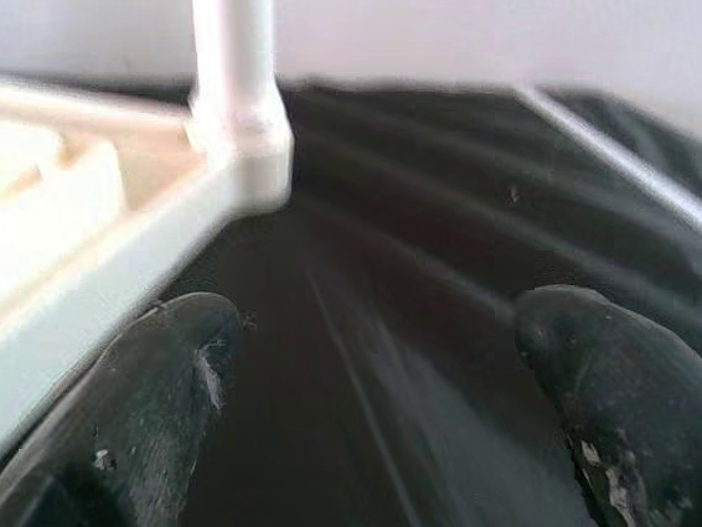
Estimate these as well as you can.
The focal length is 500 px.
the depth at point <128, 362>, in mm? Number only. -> 68
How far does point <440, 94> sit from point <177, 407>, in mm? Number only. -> 523
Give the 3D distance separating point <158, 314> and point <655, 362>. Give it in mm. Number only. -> 75
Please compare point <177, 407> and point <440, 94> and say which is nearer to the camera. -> point <177, 407>
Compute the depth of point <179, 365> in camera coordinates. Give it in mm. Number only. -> 72
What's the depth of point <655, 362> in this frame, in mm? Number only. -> 68
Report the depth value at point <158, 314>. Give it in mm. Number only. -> 83
